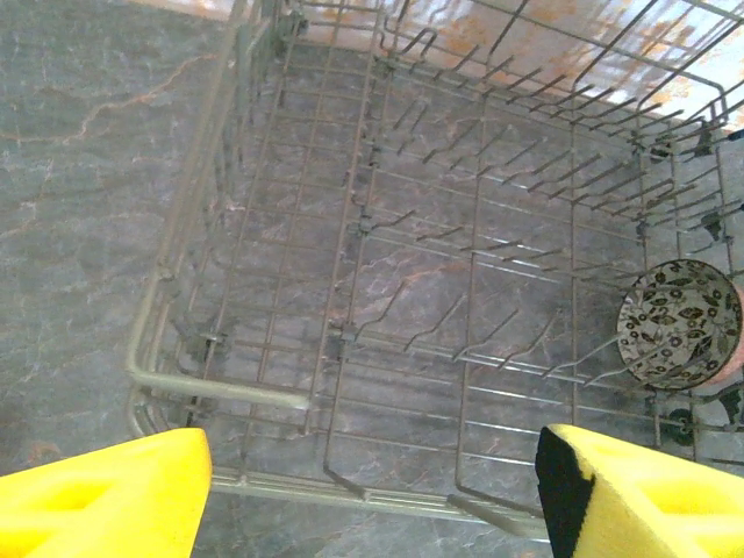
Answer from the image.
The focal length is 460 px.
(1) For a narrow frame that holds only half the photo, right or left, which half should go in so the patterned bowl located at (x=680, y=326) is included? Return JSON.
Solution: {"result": "right"}
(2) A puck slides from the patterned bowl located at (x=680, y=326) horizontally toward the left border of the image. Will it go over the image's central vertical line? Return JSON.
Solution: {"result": "yes"}
